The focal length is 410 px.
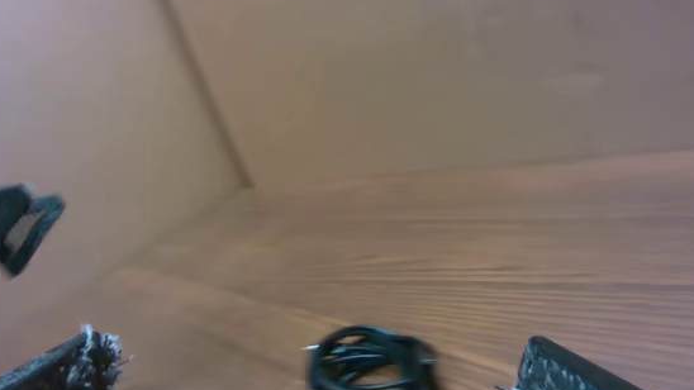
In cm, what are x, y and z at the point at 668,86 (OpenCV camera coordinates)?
(36.7, -12.4, 49.4)

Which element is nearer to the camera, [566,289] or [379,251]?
[566,289]

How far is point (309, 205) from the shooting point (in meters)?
0.818

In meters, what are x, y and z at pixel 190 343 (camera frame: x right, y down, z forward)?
(-0.199, 0.189, 0.504)

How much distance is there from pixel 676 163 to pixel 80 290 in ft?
3.383

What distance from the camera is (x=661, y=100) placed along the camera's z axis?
503 millimetres

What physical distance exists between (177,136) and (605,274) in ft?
3.071

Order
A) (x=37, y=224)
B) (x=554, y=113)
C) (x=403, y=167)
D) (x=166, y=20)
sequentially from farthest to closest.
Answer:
(x=166, y=20) → (x=403, y=167) → (x=554, y=113) → (x=37, y=224)

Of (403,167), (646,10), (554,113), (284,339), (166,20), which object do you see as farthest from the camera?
(166,20)

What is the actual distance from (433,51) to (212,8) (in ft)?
1.695

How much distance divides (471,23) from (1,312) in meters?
0.964

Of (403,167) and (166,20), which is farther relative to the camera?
(166,20)

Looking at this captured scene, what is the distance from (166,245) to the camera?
36.81 inches

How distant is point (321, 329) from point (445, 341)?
5.42 inches

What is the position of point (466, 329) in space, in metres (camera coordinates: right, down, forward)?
(0.105, 0.119, 0.365)

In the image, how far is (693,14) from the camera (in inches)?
17.87

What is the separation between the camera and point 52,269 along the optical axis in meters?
0.798

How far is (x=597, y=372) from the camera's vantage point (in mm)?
77

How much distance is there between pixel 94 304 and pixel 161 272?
0.139 m

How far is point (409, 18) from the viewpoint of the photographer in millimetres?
634

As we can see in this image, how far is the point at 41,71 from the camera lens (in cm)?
78.9

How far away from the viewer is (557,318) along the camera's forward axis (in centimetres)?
34.1

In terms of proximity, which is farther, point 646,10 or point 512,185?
point 512,185
